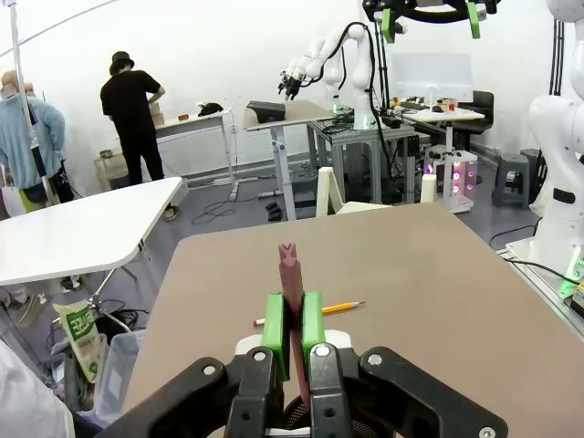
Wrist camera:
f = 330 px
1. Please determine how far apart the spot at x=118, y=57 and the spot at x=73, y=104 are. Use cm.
162
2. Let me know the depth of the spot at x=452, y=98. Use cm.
203
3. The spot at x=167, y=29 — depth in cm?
303
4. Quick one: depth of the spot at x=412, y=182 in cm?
232
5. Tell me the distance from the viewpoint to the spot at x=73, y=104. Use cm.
327
